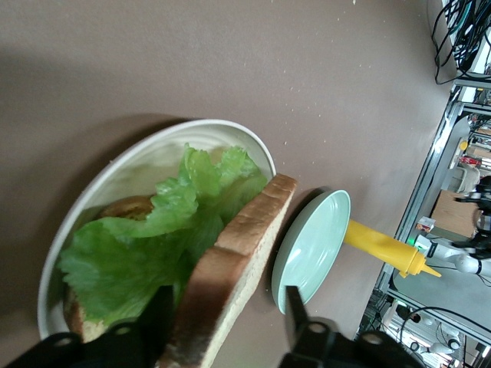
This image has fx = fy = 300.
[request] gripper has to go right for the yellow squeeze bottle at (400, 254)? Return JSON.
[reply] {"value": true}
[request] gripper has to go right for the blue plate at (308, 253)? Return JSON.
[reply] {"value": true}
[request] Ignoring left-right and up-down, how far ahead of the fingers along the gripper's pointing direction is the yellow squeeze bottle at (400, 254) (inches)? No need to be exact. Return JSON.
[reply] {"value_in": 13}
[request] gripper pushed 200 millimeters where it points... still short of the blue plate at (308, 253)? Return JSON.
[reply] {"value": true}
